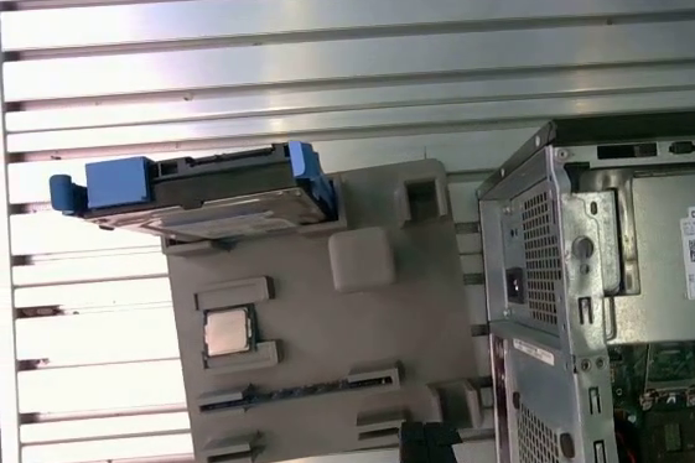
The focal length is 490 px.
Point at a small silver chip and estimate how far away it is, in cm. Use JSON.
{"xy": [227, 327], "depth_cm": 35.7}
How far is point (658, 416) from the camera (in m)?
0.36
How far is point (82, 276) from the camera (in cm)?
37.4
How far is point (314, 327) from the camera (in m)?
0.37
